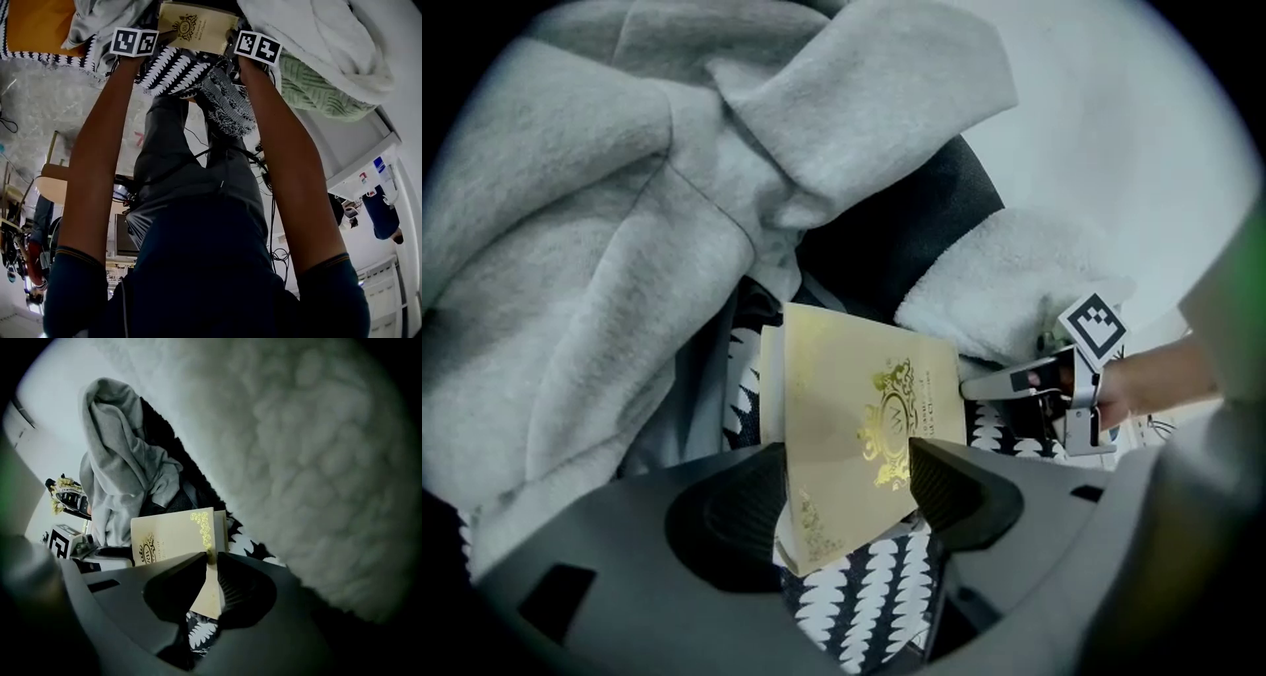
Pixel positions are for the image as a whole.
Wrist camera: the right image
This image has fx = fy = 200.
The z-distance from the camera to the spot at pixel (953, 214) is 21.5 centimeters.
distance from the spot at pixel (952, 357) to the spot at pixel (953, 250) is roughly 14.2 centimeters
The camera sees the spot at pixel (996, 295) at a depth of 20.5 centimeters.
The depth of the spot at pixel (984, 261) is 20.4 centimeters.
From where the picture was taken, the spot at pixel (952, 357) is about 22.3 centimeters away.
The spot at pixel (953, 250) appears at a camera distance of 23.4 centimeters.
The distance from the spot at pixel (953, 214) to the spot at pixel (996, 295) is 11.7 centimeters.
